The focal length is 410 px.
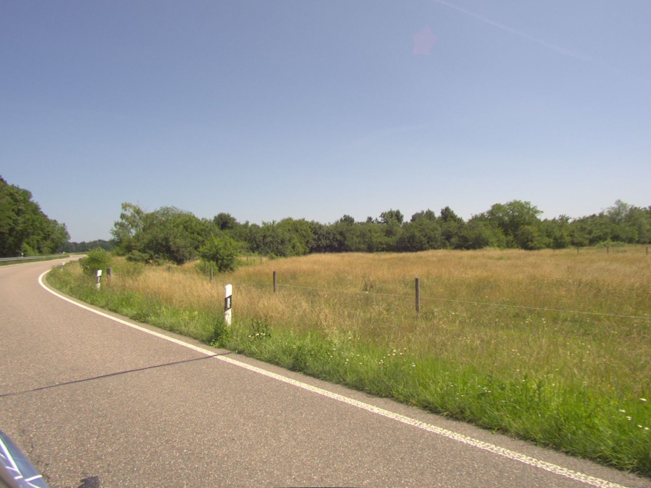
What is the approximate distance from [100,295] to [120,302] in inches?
82.2

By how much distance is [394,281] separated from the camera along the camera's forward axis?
2167 centimetres

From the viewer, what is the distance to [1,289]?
605 inches

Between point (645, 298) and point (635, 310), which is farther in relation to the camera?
point (645, 298)

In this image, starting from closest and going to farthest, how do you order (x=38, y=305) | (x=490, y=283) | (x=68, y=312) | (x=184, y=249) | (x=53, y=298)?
(x=68, y=312)
(x=38, y=305)
(x=53, y=298)
(x=490, y=283)
(x=184, y=249)

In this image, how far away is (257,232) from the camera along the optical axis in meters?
68.0

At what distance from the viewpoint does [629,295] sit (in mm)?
15441

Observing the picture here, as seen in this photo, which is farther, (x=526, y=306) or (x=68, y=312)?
(x=526, y=306)

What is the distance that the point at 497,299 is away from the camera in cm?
1645

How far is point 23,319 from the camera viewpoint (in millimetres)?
8579

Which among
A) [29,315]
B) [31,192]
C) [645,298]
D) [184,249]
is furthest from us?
[31,192]

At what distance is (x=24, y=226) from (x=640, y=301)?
241ft

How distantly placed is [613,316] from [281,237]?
58095 mm

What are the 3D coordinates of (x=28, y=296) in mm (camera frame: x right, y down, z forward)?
(-9604, 1654, 13023)

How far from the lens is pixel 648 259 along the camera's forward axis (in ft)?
134

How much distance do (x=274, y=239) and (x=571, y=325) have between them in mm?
57484

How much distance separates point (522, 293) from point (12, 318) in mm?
16489

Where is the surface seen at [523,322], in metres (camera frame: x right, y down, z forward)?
(5.94, 2.30, 12.30)

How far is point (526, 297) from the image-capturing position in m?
16.3

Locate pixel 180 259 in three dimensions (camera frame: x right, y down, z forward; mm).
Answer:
(-19709, 2011, 54793)

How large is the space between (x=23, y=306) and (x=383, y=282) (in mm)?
17728

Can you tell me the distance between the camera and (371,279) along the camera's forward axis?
24.8m

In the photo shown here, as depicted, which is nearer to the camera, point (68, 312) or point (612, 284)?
point (68, 312)
